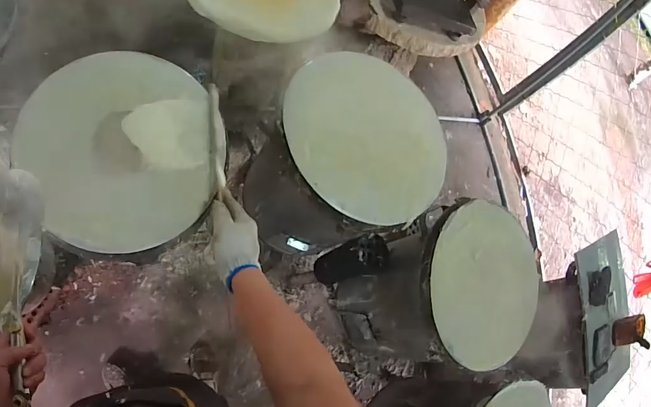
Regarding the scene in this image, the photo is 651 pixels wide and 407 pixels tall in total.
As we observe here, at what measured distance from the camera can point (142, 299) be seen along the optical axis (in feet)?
4.192

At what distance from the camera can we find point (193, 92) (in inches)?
27.12

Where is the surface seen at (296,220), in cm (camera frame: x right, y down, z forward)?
(-7.7, 4.6, 108.0)

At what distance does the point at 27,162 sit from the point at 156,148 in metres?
0.238

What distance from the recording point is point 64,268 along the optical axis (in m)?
1.172

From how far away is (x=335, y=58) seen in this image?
2.662 feet

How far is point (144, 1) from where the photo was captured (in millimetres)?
1706

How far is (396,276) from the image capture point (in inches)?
37.33

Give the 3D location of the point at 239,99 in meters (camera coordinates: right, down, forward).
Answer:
(-0.282, -0.348, 1.268)

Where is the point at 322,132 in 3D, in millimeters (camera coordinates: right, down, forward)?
(-5, -133, 740)

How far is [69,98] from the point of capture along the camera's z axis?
0.574 metres

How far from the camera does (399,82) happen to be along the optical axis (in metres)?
0.830

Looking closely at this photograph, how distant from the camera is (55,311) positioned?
1.108 meters

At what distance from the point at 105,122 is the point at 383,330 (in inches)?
31.66

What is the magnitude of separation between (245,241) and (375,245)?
21.93 inches
